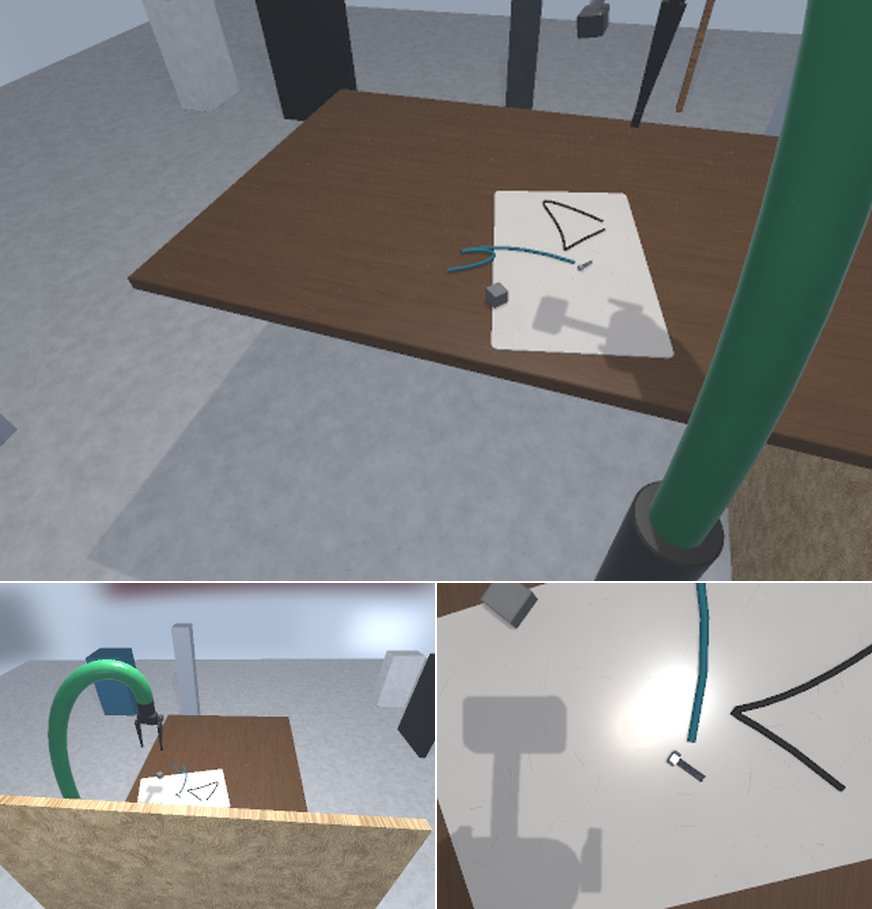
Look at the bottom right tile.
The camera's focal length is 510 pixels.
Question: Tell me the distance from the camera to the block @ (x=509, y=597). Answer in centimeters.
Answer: Its depth is about 33.3 cm.

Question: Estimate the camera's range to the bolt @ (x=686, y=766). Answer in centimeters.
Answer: Around 36.7 cm.

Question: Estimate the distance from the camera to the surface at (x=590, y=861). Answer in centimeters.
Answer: Around 37.4 cm.

